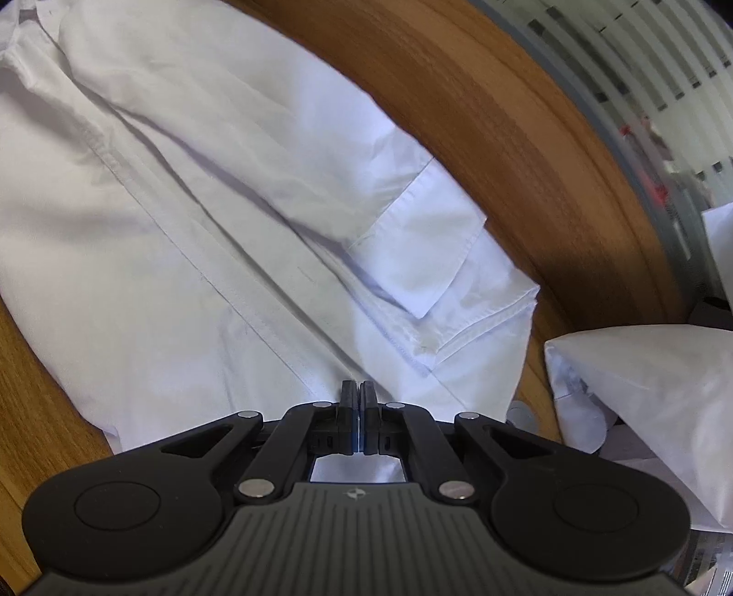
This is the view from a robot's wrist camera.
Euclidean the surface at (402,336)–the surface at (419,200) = 0.087 meters
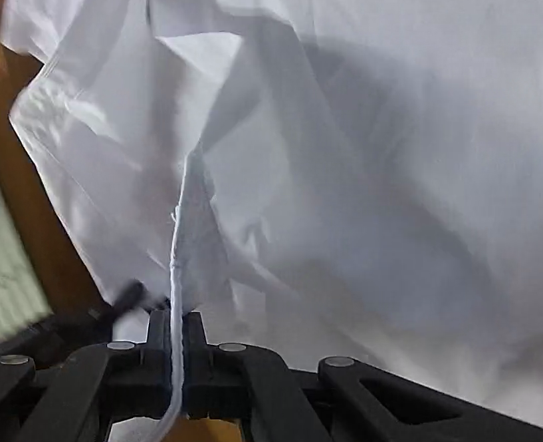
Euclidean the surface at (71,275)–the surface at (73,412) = 0.642 meters
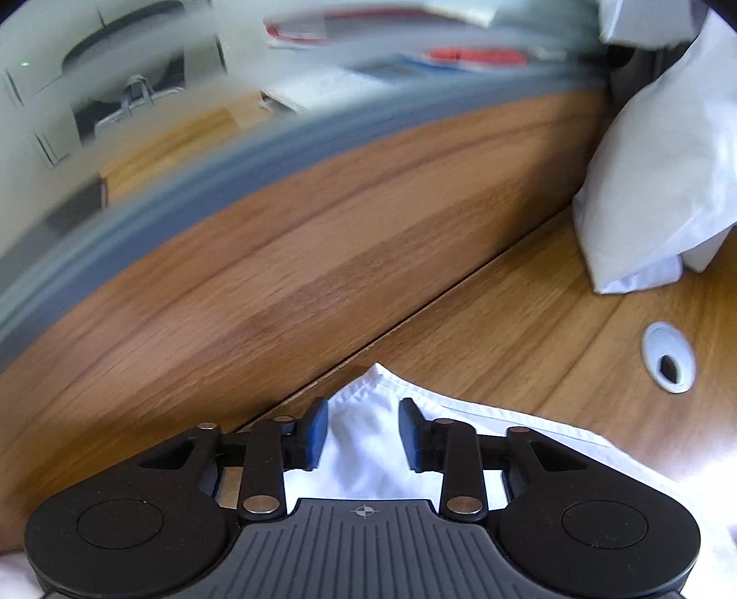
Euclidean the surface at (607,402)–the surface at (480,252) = 0.134 meters
